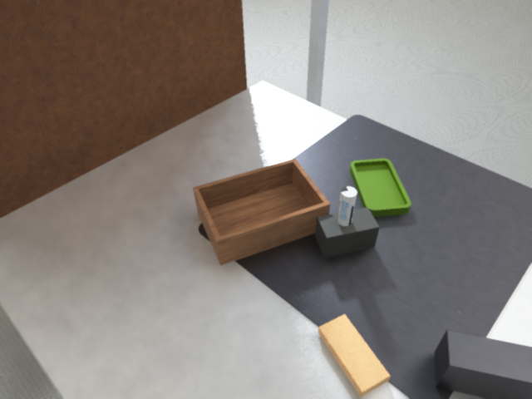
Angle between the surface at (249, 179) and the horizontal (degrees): 90°
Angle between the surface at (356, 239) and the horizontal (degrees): 90°
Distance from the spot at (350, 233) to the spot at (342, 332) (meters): 0.139 m
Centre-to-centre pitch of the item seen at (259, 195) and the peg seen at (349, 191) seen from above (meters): 0.130 m
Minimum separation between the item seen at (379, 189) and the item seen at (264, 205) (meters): 0.071 m
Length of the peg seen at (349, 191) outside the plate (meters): 0.057 m
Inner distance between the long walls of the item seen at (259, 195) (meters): 0.105 m
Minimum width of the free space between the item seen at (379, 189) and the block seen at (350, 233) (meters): 0.026 m
